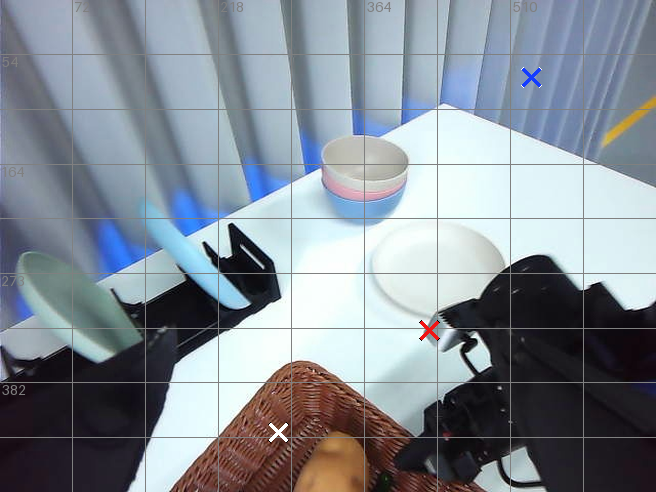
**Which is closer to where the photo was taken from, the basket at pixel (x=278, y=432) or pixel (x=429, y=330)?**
pixel (x=429, y=330)

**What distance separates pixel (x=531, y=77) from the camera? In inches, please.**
49.8 inches

